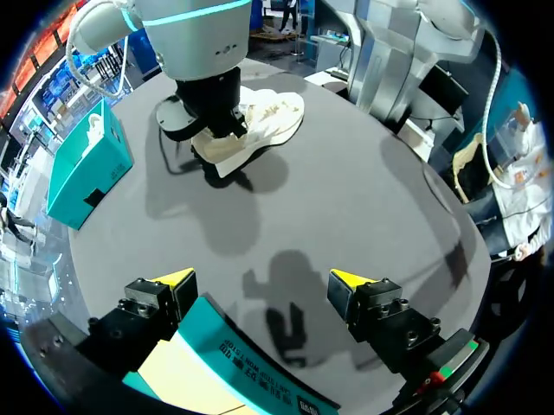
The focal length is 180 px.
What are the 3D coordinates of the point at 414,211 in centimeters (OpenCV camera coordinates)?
(32.3, 1.0, 32.2)

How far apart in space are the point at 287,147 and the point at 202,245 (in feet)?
0.89

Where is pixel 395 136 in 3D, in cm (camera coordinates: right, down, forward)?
(35.2, -20.2, 40.5)

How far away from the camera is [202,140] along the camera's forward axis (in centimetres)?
28.7

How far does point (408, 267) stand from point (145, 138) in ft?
2.47

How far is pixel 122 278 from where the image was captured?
0.922 ft

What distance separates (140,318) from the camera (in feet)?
0.16

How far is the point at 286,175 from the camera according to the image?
362 millimetres

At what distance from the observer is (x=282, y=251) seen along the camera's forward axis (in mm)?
306

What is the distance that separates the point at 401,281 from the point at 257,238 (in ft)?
0.97

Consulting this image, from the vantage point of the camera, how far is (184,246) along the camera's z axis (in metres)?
0.31

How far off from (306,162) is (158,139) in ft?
1.35

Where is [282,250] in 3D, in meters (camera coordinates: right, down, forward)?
(0.019, 0.074, 0.307)

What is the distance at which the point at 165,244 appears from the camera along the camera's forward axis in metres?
0.31

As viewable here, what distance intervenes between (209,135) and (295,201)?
0.20m

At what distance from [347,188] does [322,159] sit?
0.08 metres

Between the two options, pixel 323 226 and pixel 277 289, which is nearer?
pixel 277 289

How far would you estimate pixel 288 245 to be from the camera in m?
0.31

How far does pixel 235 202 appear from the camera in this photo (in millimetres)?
343

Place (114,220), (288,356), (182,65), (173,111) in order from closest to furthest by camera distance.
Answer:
(182,65), (173,111), (288,356), (114,220)

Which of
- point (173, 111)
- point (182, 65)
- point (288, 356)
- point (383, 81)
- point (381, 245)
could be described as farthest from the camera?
point (383, 81)

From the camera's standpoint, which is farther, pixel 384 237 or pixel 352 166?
pixel 352 166

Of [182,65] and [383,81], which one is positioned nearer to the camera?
[182,65]
